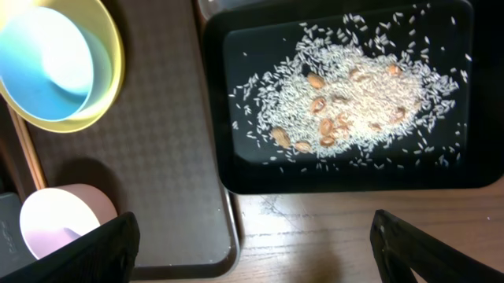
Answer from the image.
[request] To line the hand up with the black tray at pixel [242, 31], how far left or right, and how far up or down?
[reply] Left: 0.010 m and up: 0.064 m
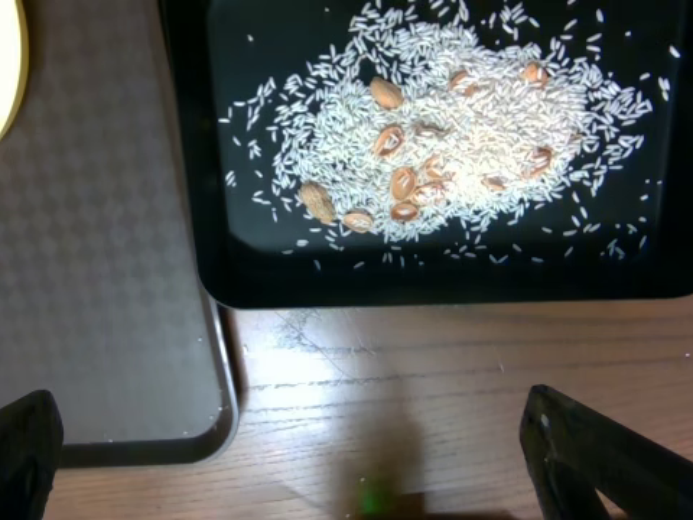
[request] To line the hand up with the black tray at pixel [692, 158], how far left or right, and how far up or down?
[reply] Right: 0.215 m and up: 0.017 m
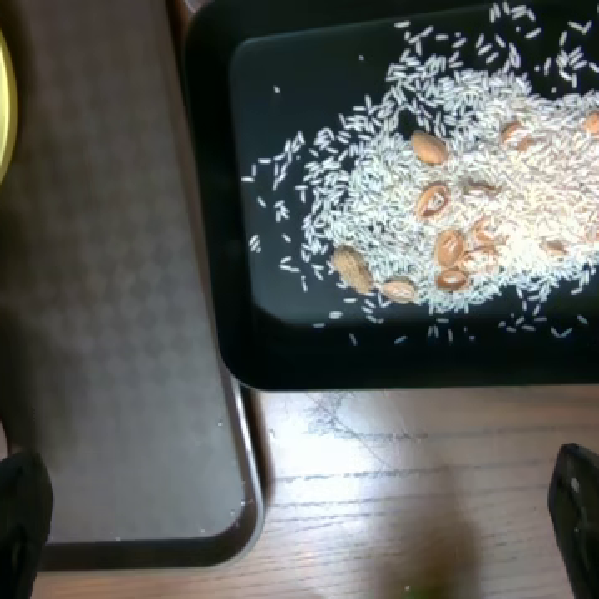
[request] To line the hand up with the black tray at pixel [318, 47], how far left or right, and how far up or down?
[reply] Right: 0.013 m and up: 0.073 m
